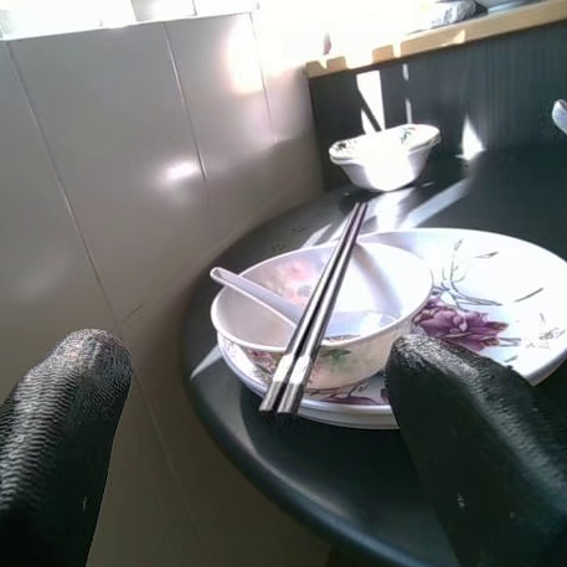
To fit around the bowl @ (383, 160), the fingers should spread four inches.
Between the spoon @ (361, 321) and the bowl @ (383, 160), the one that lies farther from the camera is the bowl.
